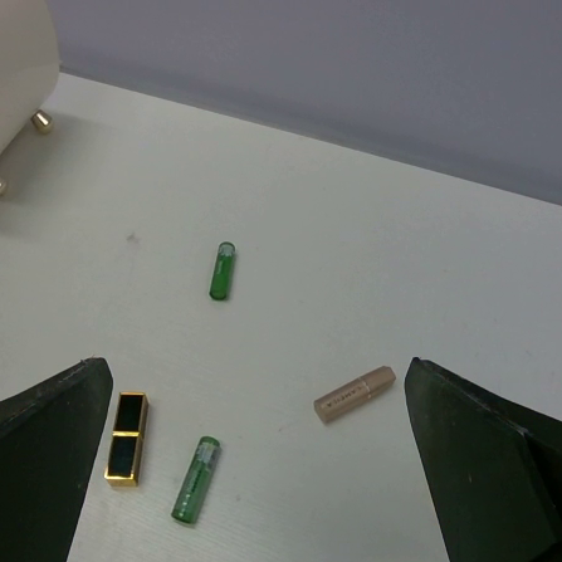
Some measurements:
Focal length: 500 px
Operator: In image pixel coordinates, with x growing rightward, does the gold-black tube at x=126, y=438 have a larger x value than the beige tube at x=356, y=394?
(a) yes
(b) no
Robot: (b)
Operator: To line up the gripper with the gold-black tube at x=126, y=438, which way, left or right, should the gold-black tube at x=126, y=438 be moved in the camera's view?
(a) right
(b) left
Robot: (a)
